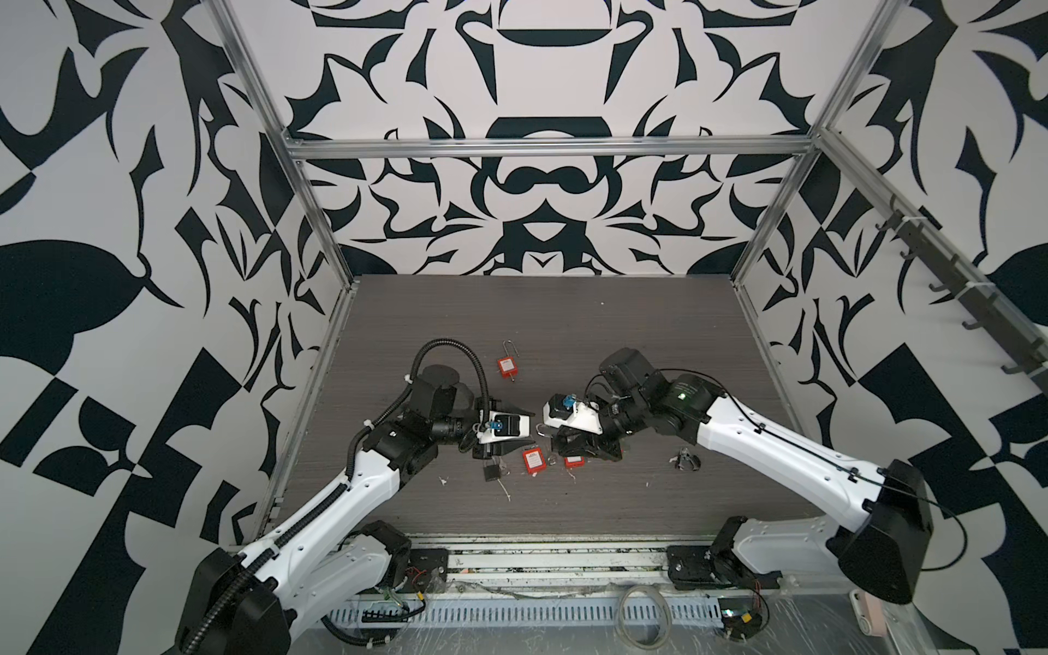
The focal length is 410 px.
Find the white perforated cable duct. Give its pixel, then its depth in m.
(648, 610), 0.720 m
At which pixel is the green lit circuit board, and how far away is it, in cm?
(740, 616), 71.7 cm
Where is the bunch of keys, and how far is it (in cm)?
(684, 456), 88.5 cm
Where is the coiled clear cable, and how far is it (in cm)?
(619, 612), 70.6 cm
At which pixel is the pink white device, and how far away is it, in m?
(869, 609), 0.688 m
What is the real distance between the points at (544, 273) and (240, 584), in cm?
102.7
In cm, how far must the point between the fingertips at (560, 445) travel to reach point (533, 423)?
13.1
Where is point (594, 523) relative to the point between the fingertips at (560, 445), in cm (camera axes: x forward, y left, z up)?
8.4, -7.3, -18.0
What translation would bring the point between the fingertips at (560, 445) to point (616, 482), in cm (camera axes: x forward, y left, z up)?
13.4, -12.8, -11.8
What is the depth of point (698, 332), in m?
1.141
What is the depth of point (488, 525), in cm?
81.0
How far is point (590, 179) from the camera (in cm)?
105.7
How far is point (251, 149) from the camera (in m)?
0.889
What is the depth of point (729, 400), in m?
0.532
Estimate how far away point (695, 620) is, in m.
0.710
